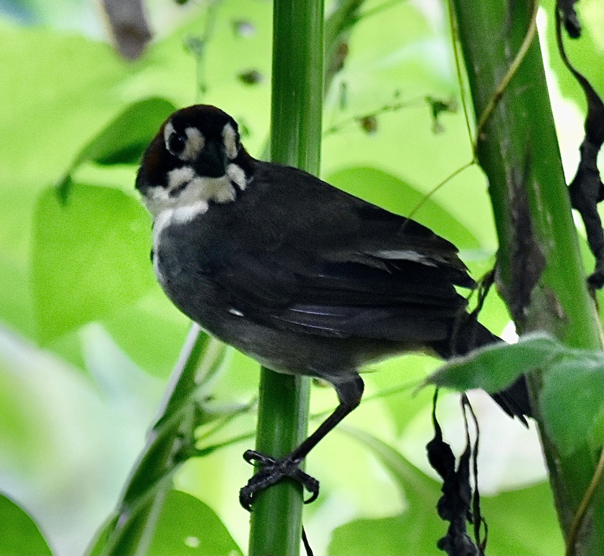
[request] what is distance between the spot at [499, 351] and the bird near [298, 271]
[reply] 5 in.
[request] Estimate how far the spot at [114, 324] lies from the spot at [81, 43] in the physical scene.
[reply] 5 in.
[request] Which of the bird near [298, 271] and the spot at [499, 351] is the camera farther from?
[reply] The bird near [298, 271].
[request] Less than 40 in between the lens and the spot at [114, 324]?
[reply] Yes.
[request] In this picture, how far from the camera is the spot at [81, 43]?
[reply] 18 in.
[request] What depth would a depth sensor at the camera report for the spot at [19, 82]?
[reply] 18 in.
